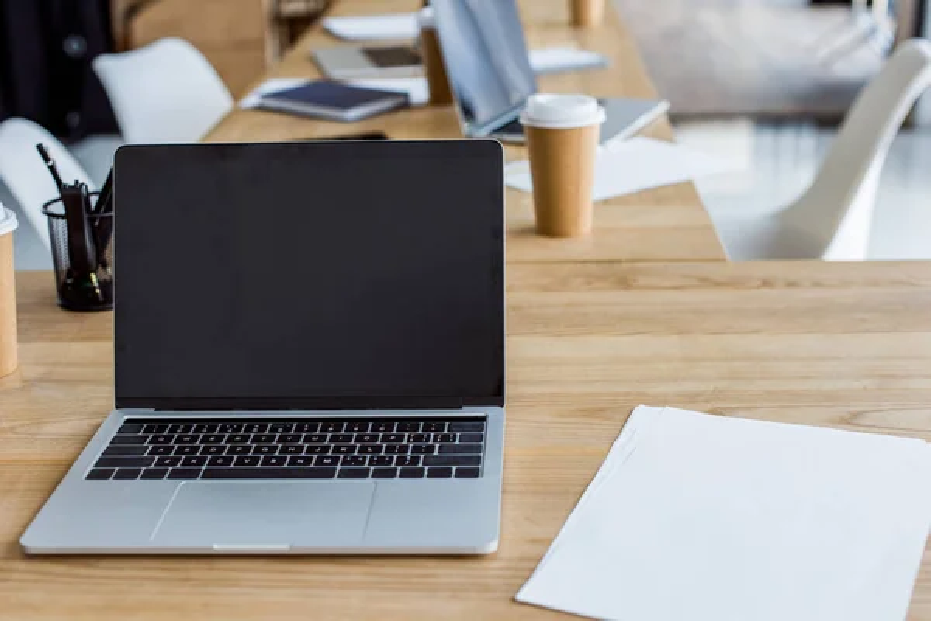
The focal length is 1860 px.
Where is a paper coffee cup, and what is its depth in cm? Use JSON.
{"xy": [562, 160], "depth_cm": 175.2}
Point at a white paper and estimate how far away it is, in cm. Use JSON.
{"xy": [635, 168], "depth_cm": 202.7}
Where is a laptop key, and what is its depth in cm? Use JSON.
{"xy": [269, 472], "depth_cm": 128.9}
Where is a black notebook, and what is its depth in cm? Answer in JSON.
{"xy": [334, 101], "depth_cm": 234.8}
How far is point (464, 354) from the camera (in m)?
1.363
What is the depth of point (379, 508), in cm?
124.6
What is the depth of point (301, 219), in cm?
138.9
